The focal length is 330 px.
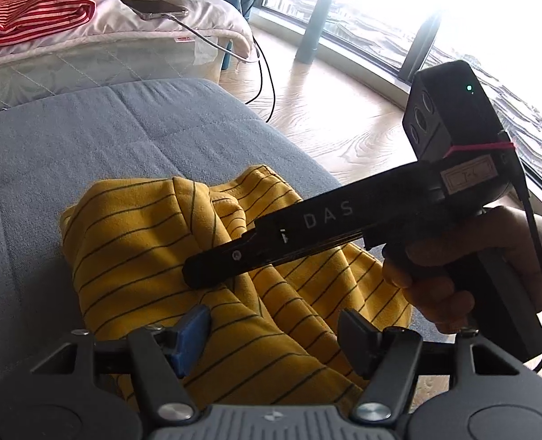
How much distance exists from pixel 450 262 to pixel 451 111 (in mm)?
81

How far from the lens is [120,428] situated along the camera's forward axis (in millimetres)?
49

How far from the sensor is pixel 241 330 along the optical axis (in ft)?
0.499

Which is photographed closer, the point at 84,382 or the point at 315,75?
the point at 84,382

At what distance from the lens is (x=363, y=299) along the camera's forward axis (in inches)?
10.43

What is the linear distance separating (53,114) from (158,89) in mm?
172

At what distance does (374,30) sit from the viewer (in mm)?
1141

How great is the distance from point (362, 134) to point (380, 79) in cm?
43.6

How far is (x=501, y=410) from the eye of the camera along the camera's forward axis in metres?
0.049

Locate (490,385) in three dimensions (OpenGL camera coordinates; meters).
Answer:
(0.051, -0.038, -0.058)

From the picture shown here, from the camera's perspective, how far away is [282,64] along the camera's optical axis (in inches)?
40.63

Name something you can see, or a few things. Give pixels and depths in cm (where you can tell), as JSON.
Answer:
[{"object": "phone", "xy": [156, 8], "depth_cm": 44.2}, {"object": "blue-grey cushion", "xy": [8, 187], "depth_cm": 26.6}, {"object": "folded red-and-white striped garment", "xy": [22, 10]}]

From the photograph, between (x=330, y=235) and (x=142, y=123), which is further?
(x=142, y=123)

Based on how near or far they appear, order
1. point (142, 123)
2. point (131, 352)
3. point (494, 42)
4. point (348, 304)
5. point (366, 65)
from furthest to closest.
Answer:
1. point (366, 65)
2. point (494, 42)
3. point (142, 123)
4. point (348, 304)
5. point (131, 352)

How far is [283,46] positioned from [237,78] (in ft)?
1.674

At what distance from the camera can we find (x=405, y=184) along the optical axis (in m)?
0.130

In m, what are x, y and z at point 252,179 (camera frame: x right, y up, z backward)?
(-0.018, 0.040, -0.322)

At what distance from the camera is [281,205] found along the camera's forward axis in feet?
0.981
